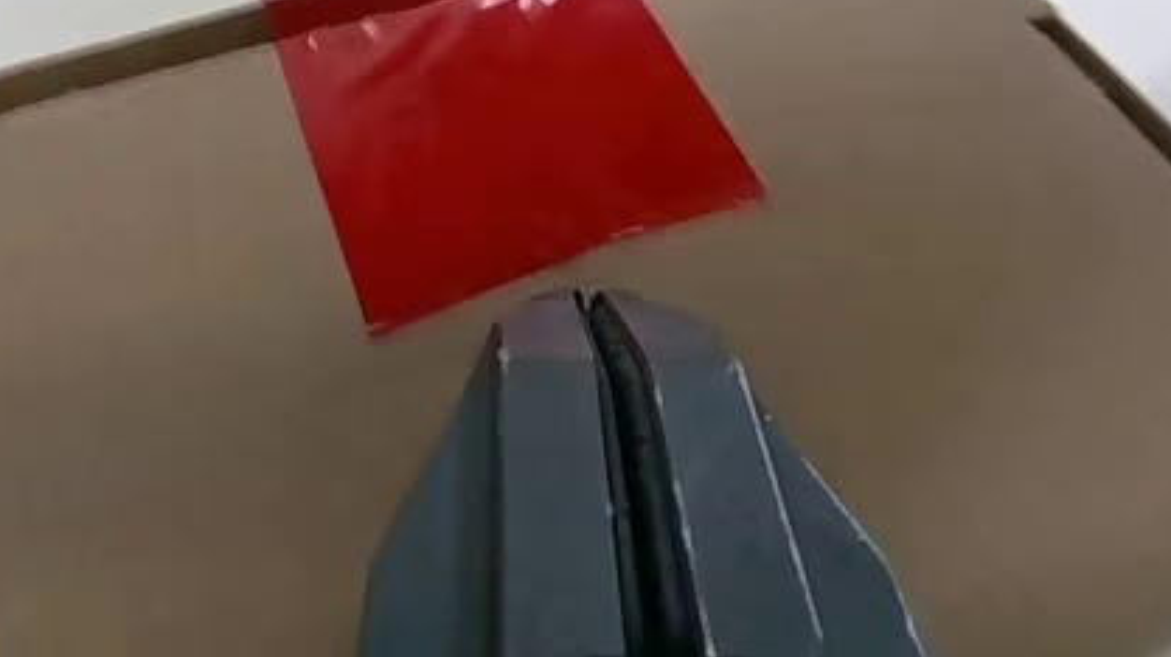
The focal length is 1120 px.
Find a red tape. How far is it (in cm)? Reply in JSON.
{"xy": [501, 116], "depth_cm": 13.1}
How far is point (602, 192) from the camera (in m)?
0.12
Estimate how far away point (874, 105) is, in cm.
13.2
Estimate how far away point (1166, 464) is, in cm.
10.1
